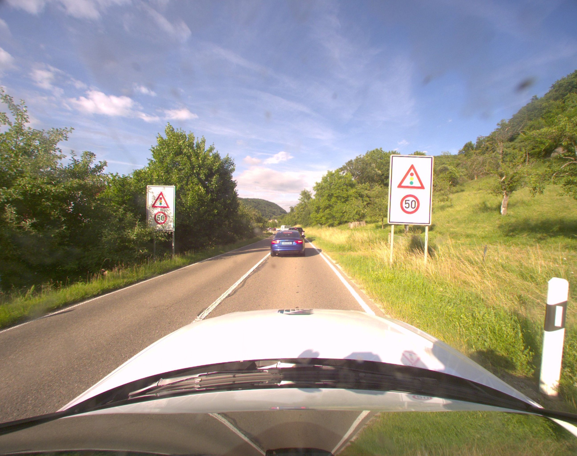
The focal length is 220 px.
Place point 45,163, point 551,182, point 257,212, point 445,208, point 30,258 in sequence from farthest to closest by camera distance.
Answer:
point 257,212
point 445,208
point 551,182
point 30,258
point 45,163

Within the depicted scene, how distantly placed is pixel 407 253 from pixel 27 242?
43.3 feet

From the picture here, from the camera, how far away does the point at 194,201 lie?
1283cm

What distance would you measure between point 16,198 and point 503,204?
90.9 feet

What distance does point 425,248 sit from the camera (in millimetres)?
9439

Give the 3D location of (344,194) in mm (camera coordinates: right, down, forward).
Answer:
(10051, -5995, 41405)

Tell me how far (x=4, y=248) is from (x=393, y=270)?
9.79 metres

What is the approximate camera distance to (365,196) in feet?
171

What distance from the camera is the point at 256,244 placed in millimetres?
20231

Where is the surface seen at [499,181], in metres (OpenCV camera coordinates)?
(17.54, -3.76, 18.28)

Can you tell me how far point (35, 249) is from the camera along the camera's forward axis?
6169 millimetres

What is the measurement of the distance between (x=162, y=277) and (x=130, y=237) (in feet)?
7.32

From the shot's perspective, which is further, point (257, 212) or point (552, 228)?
point (257, 212)

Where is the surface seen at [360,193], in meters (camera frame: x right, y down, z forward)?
(16.19, -7.79, 51.77)

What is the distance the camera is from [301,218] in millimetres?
76081

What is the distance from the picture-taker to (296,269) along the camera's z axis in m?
7.84

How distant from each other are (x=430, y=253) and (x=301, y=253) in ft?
18.7

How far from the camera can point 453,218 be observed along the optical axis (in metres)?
20.8

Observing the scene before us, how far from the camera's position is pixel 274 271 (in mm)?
7635

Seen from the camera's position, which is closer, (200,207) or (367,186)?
(200,207)

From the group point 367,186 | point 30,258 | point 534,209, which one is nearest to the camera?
point 30,258

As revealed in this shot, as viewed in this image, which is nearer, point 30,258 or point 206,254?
point 30,258

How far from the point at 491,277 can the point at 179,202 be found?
13634 mm
